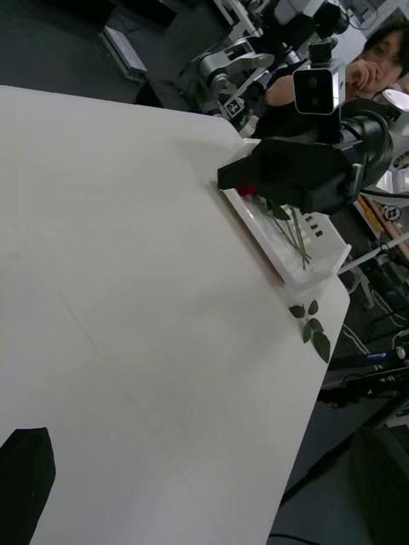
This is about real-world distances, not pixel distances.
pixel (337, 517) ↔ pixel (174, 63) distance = 362 cm.
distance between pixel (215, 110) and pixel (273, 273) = 194 cm.
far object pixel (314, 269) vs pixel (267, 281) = Pixel (314, 269).
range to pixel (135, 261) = 50 cm.
